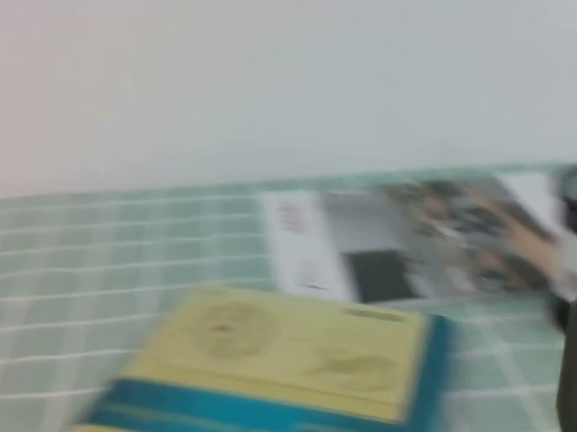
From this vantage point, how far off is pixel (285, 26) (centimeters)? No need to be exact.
74 cm.
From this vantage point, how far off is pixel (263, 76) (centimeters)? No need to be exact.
76 cm.
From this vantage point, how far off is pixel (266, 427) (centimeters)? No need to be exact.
44 cm.
